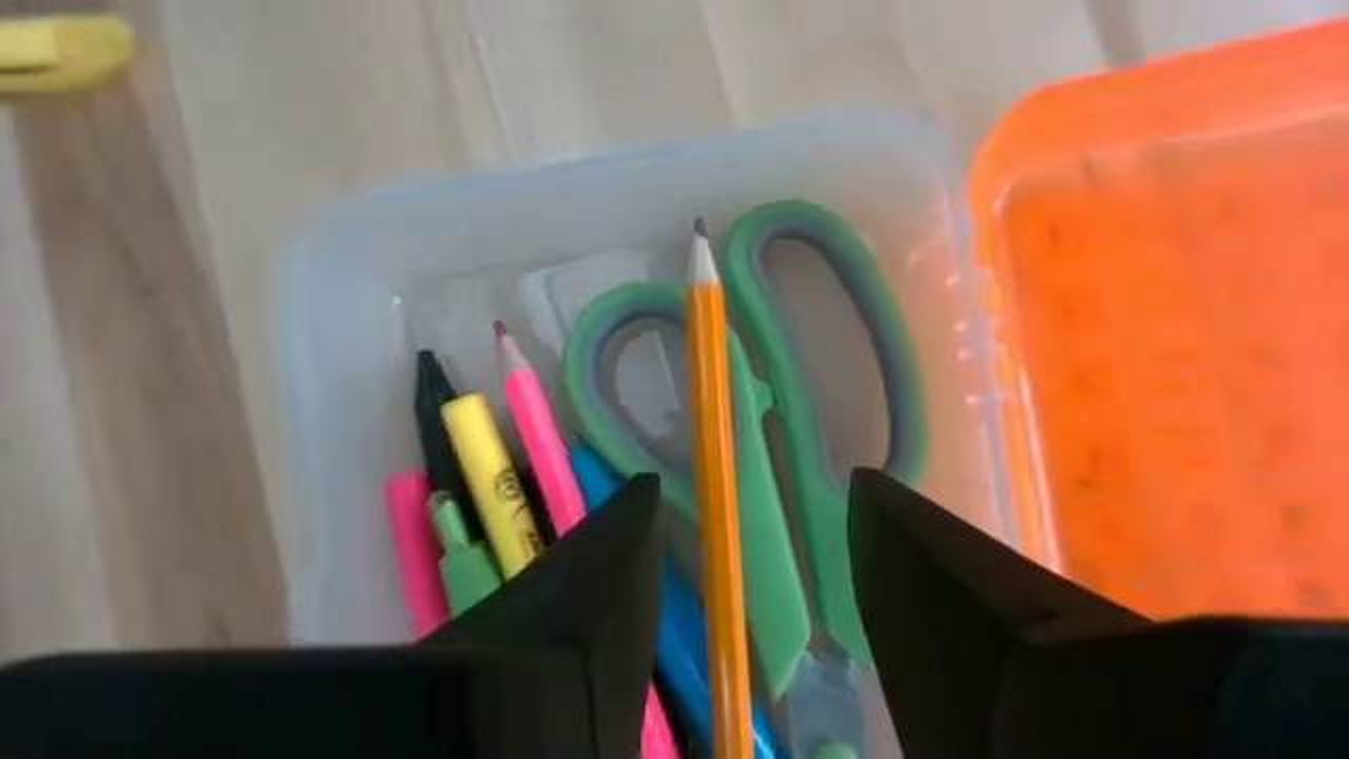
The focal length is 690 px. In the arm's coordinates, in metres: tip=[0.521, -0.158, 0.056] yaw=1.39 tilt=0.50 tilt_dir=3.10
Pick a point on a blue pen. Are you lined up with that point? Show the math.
Blue pen: pixel (681, 631)
Going straight down, the gripper lands at: (751, 491)
Gap right in the image ~ -0.014 m
Gap up in the image ~ -0.028 m
Image right, in the arm's axes = (cos(yaw), sin(yaw)) = (cos(1.39), sin(1.39)) = (0.180, 0.984)
Image up, in the arm's axes = (-sin(yaw), cos(yaw)) = (-0.984, 0.180)
Move = gap right * image right + gap up * image up = -0.014 * (0.180, 0.984) + (-0.028) * (-0.984, 0.180) = (0.025, -0.019) m
Goal = tip + move = (0.521, -0.158) + (0.025, -0.019) = (0.546, -0.177) m
Length of the move = sqrt(0.025**2 + (-0.019)**2) = 0.031 m
Lined up (within 0.02 m)? 0.031 >= 0.02, so no
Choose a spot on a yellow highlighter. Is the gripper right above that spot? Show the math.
Yellow highlighter: pixel (466, 412)
Going straight down, the gripper lands at: (751, 491)
Gap right in the image ~ -0.058 m
Gap up in the image ~ 0.016 m
Image right, in the arm's axes = (cos(yaw), sin(yaw)) = (cos(1.39), sin(1.39)) = (0.180, 0.984)
Image up, in the arm's axes = (-sin(yaw), cos(yaw)) = (-0.984, 0.180)
Move = gap right * image right + gap up * image up = -0.058 * (0.180, 0.984) + 0.016 * (-0.984, 0.180) = (-0.026, -0.054) m
Goal = tip + move = (0.521, -0.158) + (-0.026, -0.054) = (0.495, -0.212) m
Length of the move = sqrt((-0.026)**2 + (-0.054)**2) = 0.060 m
Lined up (within 0.02 m)? 0.060 >= 0.02, so no
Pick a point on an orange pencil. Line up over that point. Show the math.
Orange pencil: pixel (709, 365)
Going straight down, the gripper lands at: (751, 491)
Gap right in the image ~ -0.009 m
Gap up in the image ~ 0.025 m
Image right, in the arm's axes = (cos(yaw), sin(yaw)) = (cos(1.39), sin(1.39)) = (0.180, 0.984)
Image up, in the arm's axes = (-sin(yaw), cos(yaw)) = (-0.984, 0.180)
Move = gap right * image right + gap up * image up = -0.009 * (0.180, 0.984) + 0.025 * (-0.984, 0.180) = (-0.026, -0.004) m
Goal = tip + move = (0.521, -0.158) + (-0.026, -0.004) = (0.495, -0.162) m
Length of the move = sqrt((-0.026)**2 + (-0.004)**2) = 0.026 m
Lined up before the move (within 0.02 m)? 0.026 >= 0.02, so no
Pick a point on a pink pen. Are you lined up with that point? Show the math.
Pink pen: pixel (528, 399)
Going straight down, the gripper lands at: (751, 491)
Gap right in the image ~ -0.046 m
Gap up in the image ~ 0.018 m
Image right, in the arm's axes = (cos(yaw), sin(yaw)) = (cos(1.39), sin(1.39)) = (0.180, 0.984)
Image up, in the arm's axes = (-sin(yaw), cos(yaw)) = (-0.984, 0.180)
Move = gap right * image right + gap up * image up = -0.046 * (0.180, 0.984) + 0.018 * (-0.984, 0.180) = (-0.026, -0.042) m
Goal = tip + move = (0.521, -0.158) + (-0.026, -0.042) = (0.495, -0.200) m
Length of the move = sqrt((-0.026)**2 + (-0.042)**2) = 0.049 m
Lined up (within 0.02 m)? 0.049 >= 0.02, so no
